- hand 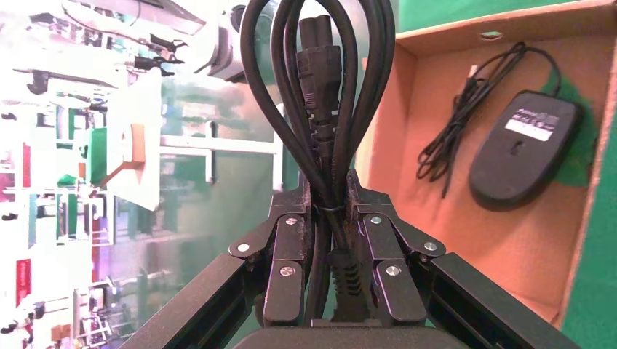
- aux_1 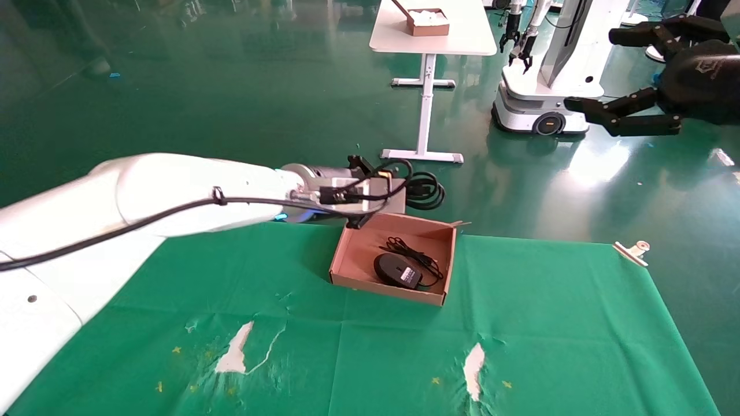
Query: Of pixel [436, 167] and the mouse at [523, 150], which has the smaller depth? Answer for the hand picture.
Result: The mouse at [523, 150].
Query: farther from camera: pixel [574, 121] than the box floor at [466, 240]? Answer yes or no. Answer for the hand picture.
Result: No.
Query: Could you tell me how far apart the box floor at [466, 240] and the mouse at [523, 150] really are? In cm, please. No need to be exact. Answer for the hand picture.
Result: 10 cm.
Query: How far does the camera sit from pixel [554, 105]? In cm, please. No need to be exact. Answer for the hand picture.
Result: 25 cm.
